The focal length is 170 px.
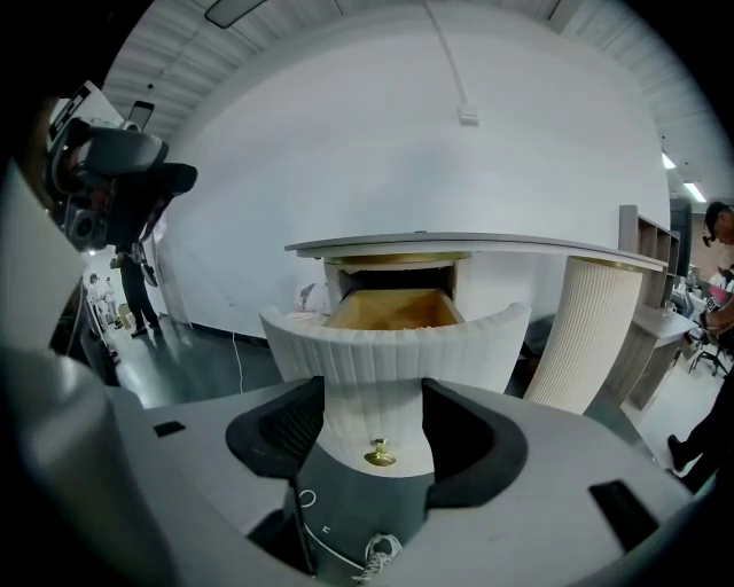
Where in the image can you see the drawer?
[395, 343]

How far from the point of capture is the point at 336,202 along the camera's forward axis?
0.786 m

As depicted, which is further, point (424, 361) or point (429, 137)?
point (429, 137)

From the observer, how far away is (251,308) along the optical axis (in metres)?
1.165

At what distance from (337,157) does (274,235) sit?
0.562 meters

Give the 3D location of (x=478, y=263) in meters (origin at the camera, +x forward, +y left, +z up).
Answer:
(0.696, -0.493, 0.138)

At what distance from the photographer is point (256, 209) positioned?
0.906m

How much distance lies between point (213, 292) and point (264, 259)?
0.810m

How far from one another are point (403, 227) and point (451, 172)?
0.332 m

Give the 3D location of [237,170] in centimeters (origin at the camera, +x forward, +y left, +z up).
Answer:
(85.7, 89.1, 84.2)

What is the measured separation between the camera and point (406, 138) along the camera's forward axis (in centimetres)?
61.9

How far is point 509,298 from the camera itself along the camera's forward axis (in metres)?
0.703

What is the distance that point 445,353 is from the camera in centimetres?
9.5

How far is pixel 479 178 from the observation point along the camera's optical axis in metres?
0.598

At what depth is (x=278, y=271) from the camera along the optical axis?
0.995 m

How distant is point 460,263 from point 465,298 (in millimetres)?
93

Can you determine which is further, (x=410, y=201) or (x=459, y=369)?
(x=410, y=201)

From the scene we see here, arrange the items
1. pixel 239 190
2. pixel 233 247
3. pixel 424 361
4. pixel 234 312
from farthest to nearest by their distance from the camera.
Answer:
pixel 234 312
pixel 233 247
pixel 239 190
pixel 424 361

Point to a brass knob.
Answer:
[380, 455]
